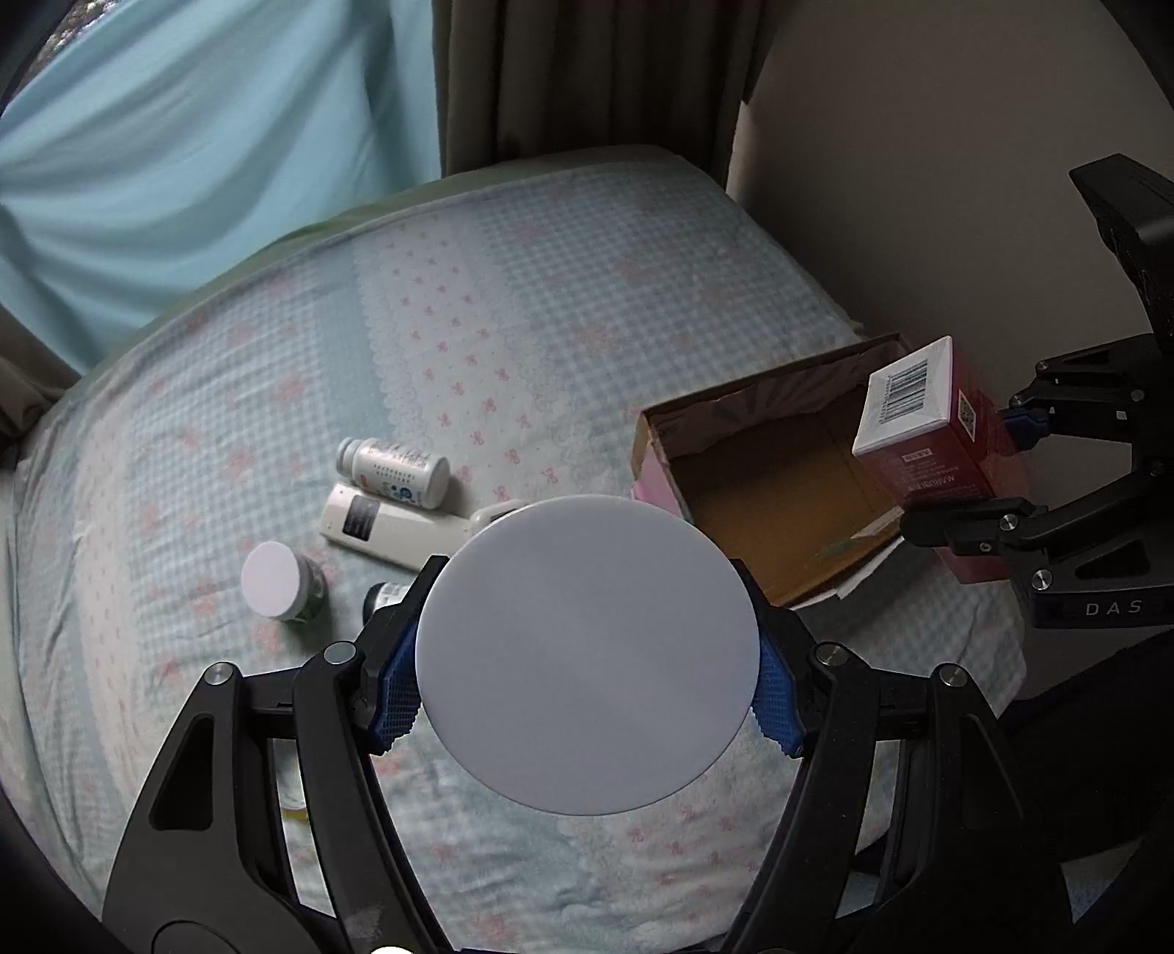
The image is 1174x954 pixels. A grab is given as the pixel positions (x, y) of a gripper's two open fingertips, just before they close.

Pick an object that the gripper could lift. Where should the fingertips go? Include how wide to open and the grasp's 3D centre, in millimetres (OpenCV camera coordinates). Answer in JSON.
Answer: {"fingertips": [[277, 630], [297, 539]], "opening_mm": 90, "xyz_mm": [-277, 125, 336]}

